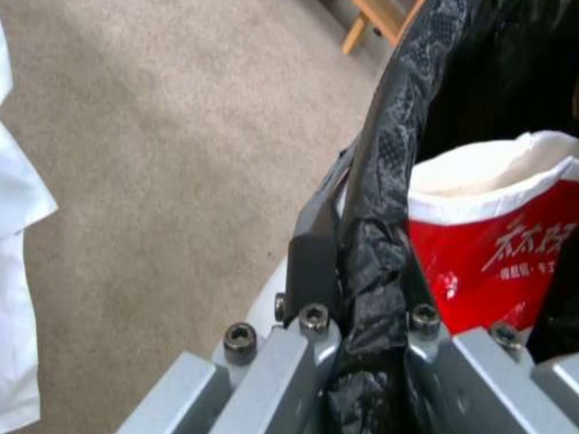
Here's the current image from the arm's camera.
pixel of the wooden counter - not in the image
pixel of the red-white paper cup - (508, 237)
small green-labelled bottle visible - no
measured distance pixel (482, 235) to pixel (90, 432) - 0.523 meters
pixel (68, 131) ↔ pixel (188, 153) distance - 0.214 meters
